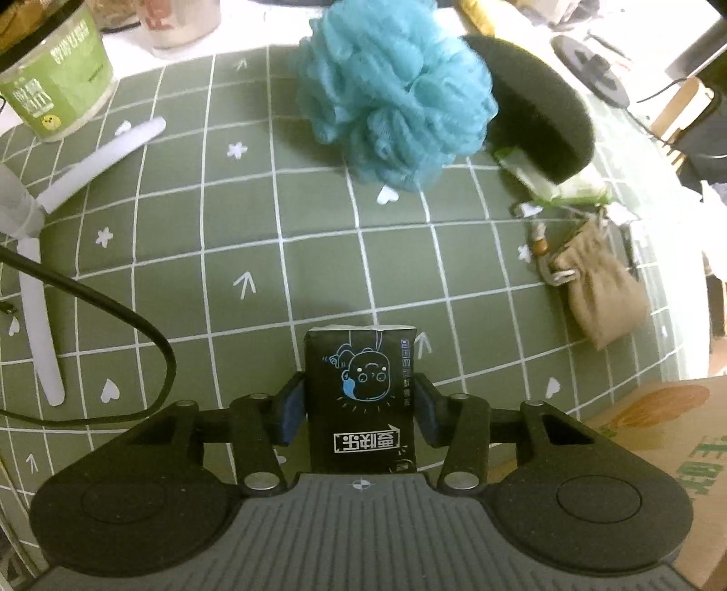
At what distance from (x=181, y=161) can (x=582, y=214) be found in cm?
32.7

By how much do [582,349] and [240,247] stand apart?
0.846ft

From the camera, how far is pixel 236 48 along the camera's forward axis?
0.223 meters

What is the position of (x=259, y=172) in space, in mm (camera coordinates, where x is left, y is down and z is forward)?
(66, -85, 202)

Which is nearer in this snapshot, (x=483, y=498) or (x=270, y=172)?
(x=483, y=498)

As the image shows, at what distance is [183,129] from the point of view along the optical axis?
0.199 metres

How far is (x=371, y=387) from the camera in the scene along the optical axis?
0.449 ft

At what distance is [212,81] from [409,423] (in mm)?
282

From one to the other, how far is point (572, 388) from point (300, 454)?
20.0cm

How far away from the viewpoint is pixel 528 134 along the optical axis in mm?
192

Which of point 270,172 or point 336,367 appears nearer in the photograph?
point 336,367

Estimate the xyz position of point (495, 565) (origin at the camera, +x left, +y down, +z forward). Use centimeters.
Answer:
(-2.1, 4.1, 3.8)

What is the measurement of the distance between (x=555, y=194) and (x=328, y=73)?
0.599 ft

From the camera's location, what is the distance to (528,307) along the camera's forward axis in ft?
0.718

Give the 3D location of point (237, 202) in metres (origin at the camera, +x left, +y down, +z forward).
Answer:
(0.077, -0.063, 0.196)

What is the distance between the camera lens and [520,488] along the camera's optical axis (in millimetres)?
53

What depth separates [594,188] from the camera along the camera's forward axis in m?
0.229

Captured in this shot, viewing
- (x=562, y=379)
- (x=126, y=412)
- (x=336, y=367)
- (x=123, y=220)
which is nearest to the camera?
(x=336, y=367)

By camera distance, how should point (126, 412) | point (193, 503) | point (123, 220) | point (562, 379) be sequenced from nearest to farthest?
1. point (193, 503)
2. point (126, 412)
3. point (123, 220)
4. point (562, 379)

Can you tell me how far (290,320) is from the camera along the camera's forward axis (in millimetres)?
188

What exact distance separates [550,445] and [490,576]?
41mm

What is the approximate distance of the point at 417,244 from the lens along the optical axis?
0.211 metres
